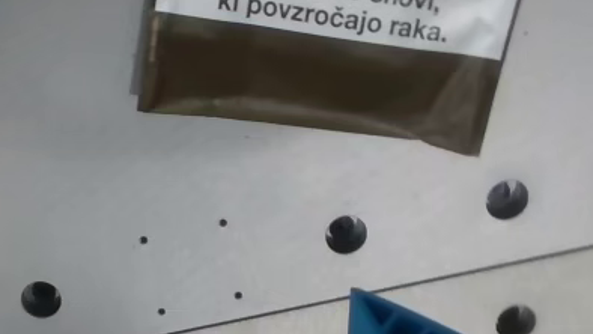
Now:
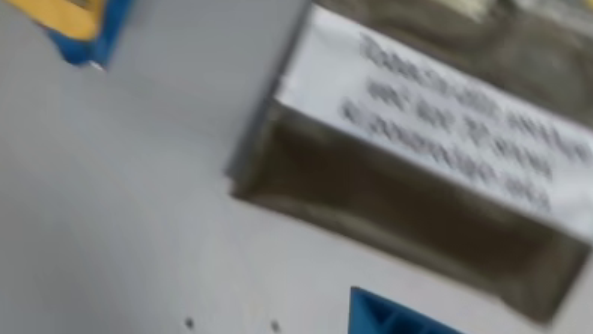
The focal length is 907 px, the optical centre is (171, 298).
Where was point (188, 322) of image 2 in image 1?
[143, 240]
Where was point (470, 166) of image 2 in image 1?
[354, 21]
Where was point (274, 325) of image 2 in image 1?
[223, 223]
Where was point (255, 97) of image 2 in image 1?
[138, 12]
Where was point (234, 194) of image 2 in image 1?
[142, 109]
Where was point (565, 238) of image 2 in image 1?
[468, 65]
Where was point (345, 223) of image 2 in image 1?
[253, 108]
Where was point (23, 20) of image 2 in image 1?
out of view
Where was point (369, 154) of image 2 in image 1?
[256, 36]
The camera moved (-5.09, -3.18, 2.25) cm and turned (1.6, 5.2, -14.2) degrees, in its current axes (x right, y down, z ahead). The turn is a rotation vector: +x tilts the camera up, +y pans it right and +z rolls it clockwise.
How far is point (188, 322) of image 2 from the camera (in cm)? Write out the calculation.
Match in image 1: (143, 240)
Lens distortion: small
With the camera's turn undone = (143, 240) rotated by (-1.6, -5.2, 14.2) degrees = (73, 250)
Parallax in x = 73 - 188 = -115 px
Pixels from centre = 73 - 171 = -98 px
Depth = (focal length * move right - pixels from centre * move ahead) / parallax = (907 * (-5.09) - (-98) * 2.25) / (-115) = (-4616.63 - (-220.5)) / (-115) = -4396.13 / (-115) = 38.2 cm
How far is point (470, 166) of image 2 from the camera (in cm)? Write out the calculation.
Match in image 1: (354, 21)
Lens distortion: small
With the camera's turn undone = (354, 21) rotated by (-1.6, -5.2, 14.2) degrees = (327, 95)
Parallax in x = 327 - 470 = -143 px
Pixels from centre = 327 - 171 = 156 px
Depth = (focal length * move right - pixels from centre * move ahead) / parallax = (907 * (-5.09) - 156 * 2.25) / (-143) = (-4616.63 - 351) / (-143) = -4967.63 / (-143) = 34.7 cm
